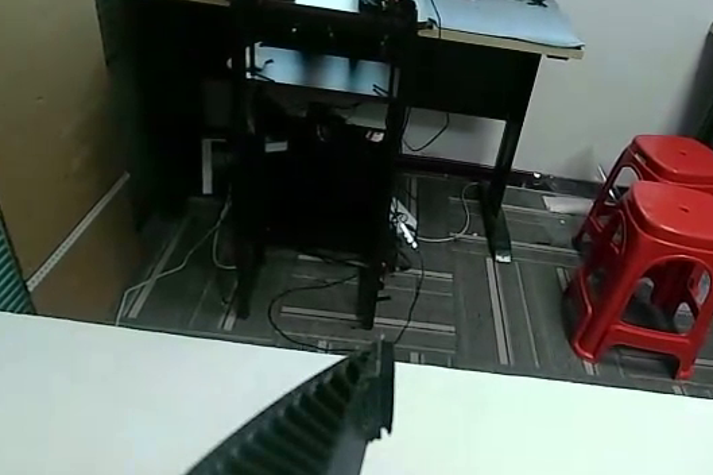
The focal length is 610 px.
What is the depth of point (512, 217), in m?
2.24
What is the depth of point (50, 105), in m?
1.26
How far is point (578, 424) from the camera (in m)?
0.57
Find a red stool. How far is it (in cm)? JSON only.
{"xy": [677, 231], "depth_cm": 152.2}
